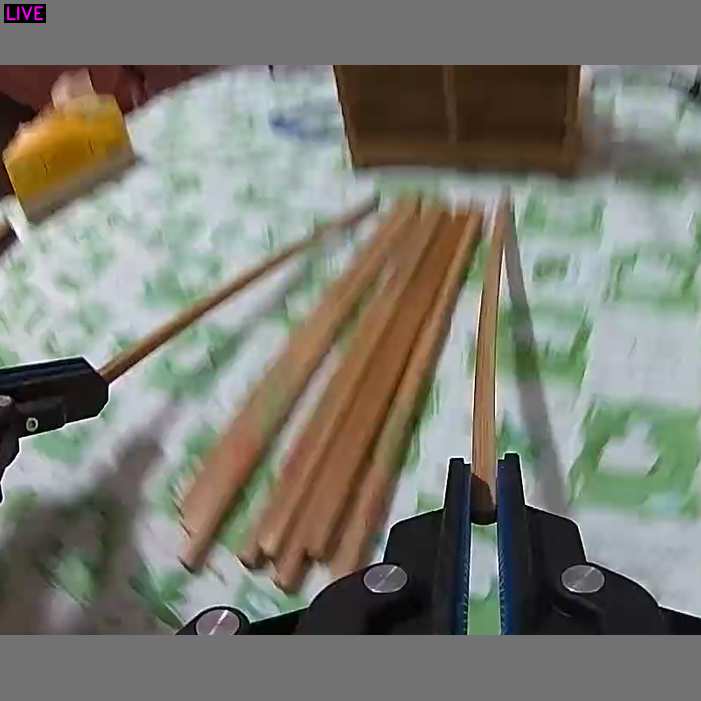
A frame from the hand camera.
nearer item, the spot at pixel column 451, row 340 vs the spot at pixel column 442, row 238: the spot at pixel column 451, row 340
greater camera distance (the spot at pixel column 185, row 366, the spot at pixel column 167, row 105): the spot at pixel column 167, row 105
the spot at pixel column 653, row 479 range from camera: 146 millimeters
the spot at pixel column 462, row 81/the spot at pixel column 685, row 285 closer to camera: the spot at pixel column 685, row 285
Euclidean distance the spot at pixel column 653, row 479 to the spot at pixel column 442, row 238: 159 millimeters
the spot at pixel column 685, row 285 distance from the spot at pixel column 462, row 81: 166 millimeters
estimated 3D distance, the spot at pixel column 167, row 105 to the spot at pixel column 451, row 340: 565 millimeters
